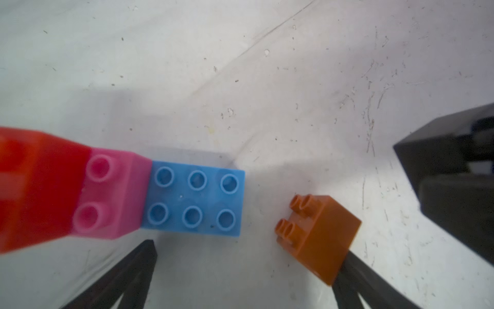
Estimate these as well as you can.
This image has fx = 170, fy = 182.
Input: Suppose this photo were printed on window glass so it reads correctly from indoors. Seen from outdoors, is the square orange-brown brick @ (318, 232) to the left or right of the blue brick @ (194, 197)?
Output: left
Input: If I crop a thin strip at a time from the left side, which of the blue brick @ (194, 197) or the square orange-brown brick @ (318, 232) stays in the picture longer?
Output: the square orange-brown brick
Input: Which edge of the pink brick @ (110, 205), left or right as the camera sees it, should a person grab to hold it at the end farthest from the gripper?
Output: left
